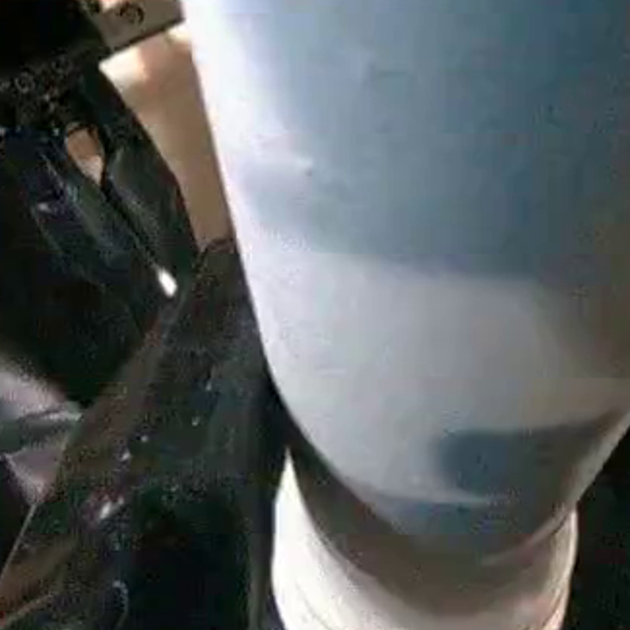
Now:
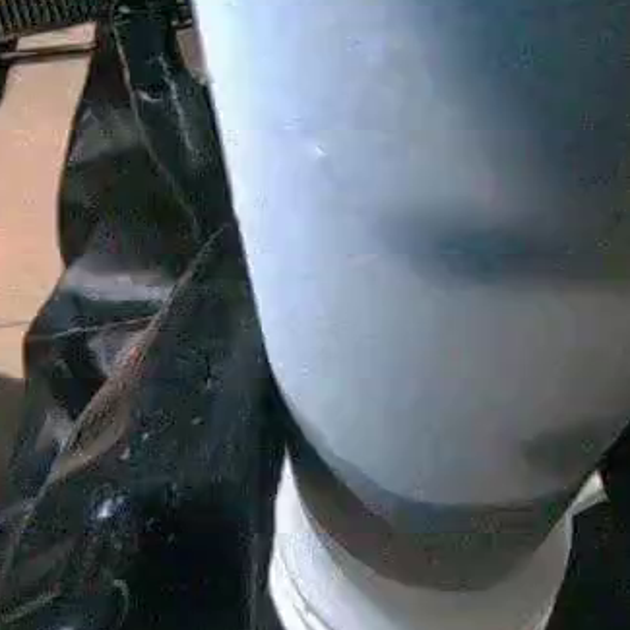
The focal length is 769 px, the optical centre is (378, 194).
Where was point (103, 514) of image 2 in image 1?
on the gripper
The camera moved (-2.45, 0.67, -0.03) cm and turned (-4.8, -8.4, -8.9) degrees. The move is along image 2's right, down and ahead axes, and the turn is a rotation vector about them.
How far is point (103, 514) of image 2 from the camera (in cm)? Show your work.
Same point in image 1: it moves with the camera, so can't triangulate
Estimated depth ≈ 6.0 cm
